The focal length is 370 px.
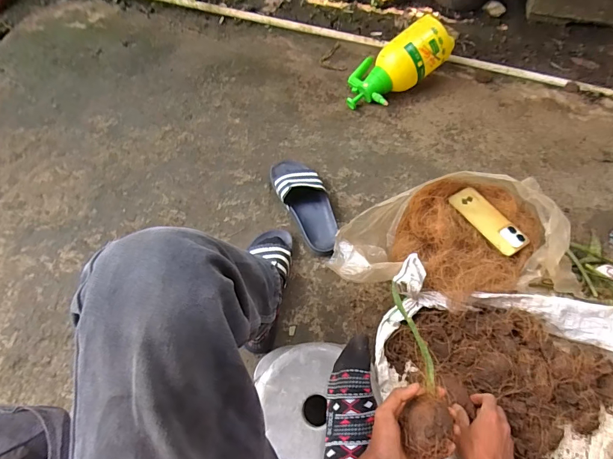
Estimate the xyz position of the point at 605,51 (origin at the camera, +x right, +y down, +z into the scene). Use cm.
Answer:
(83.3, -49.7, 99.2)

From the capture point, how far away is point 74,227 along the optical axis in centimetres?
83.4

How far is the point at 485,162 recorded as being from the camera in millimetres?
889

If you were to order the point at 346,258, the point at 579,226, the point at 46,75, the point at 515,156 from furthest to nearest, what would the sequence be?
the point at 46,75, the point at 515,156, the point at 579,226, the point at 346,258

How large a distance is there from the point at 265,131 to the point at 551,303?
0.733 meters

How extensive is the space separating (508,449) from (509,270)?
0.309 metres

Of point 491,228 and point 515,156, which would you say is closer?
point 491,228

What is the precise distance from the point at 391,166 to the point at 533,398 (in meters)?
0.552

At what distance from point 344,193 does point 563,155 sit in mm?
556

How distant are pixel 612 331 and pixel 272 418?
63.2 cm

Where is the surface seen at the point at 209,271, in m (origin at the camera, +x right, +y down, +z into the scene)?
(-0.072, 0.031, 0.278)

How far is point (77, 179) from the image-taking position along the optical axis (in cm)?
89.1

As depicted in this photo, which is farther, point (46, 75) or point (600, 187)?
point (46, 75)

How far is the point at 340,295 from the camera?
76.0 cm

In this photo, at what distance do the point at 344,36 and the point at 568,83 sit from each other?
2.066 feet

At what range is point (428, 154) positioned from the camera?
0.909 m

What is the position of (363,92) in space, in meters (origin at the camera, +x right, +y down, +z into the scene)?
(0.150, -0.356, 0.950)

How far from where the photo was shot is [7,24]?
1.084 m

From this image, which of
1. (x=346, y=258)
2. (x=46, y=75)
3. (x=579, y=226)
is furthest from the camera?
(x=46, y=75)

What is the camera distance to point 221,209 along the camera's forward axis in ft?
2.801

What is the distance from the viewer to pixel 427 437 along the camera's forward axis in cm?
43.5

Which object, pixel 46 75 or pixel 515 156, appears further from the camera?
pixel 46 75

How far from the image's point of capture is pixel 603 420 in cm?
63.2
